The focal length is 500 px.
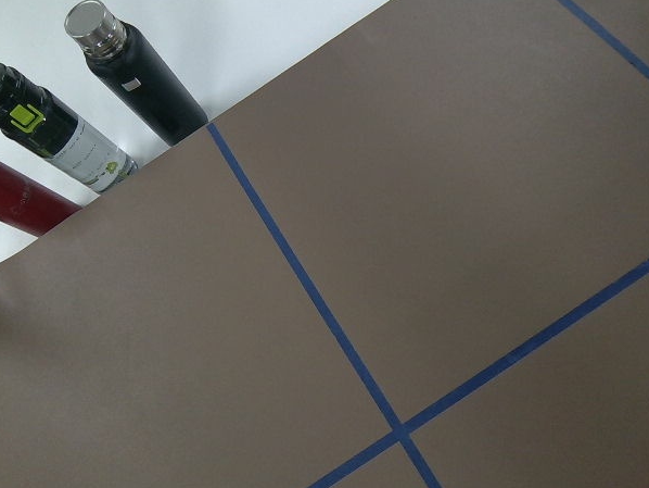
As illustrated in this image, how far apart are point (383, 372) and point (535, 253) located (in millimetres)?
183

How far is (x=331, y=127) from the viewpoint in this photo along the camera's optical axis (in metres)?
0.567

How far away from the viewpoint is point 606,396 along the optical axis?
1.417 feet

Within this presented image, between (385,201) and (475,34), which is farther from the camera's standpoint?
(475,34)

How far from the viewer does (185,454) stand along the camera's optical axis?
494 mm

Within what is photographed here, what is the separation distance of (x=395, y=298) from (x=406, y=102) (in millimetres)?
219

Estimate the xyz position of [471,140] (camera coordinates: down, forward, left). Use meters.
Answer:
(-0.108, 0.526, -0.154)

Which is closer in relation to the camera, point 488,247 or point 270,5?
point 488,247

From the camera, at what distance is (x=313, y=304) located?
1.678 ft

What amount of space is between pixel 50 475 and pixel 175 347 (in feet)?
0.591

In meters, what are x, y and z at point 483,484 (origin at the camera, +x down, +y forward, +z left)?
(0.206, 0.433, -0.136)

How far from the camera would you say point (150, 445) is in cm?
50.4

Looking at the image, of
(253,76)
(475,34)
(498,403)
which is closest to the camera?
(498,403)

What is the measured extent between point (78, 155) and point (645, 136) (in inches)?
24.89

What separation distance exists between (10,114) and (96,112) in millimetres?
229

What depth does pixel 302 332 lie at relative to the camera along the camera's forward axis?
50.5cm

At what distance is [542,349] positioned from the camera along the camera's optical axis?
1.490 feet

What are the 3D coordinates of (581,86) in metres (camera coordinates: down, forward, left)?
(-0.163, 0.519, -0.265)

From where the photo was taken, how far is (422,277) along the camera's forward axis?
1.627 feet

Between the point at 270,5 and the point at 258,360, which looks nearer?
the point at 258,360

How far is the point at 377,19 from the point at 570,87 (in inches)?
9.14

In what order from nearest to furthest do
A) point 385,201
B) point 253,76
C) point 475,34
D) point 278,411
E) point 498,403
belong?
point 498,403, point 278,411, point 385,201, point 475,34, point 253,76

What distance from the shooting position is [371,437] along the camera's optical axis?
46.3cm
